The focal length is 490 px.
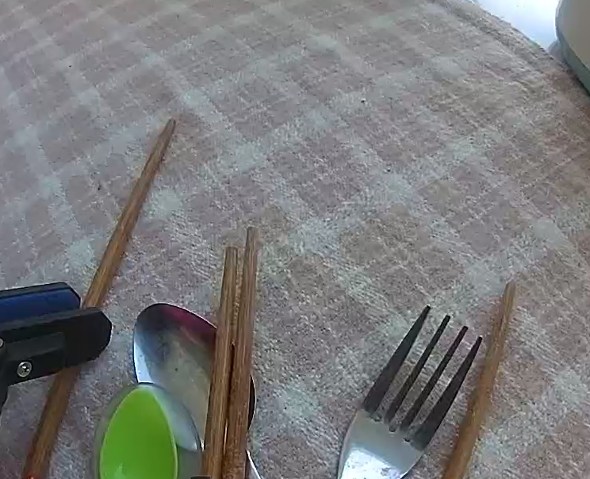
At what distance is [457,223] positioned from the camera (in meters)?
0.18

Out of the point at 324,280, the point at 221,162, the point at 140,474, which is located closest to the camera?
the point at 140,474

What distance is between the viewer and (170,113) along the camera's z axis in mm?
221

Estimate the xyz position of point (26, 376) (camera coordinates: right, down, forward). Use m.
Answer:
(-0.076, 0.036, 0.120)

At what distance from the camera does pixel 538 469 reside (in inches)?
4.98

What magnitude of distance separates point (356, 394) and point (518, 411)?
0.05 meters

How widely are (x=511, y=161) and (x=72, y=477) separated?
8.20 inches

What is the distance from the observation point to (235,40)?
0.827 ft

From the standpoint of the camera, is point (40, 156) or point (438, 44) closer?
point (40, 156)

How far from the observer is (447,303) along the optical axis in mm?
159

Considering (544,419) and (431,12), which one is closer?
(544,419)

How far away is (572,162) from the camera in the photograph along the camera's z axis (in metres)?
0.19

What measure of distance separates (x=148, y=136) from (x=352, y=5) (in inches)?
5.78

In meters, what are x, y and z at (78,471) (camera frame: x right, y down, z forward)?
(-0.070, 0.073, 0.134)

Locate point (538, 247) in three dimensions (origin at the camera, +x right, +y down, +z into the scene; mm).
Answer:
(93, -2, 170)

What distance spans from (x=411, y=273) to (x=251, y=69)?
0.438 feet

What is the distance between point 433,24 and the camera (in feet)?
0.83

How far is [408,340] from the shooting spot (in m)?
0.14

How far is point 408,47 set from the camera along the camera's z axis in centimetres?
24.0

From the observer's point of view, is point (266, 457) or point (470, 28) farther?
point (470, 28)

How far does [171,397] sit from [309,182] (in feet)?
0.32

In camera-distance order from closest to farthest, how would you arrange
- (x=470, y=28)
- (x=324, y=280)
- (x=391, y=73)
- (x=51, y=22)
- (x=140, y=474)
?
(x=140, y=474), (x=324, y=280), (x=391, y=73), (x=470, y=28), (x=51, y=22)

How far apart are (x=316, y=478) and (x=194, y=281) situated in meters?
0.08
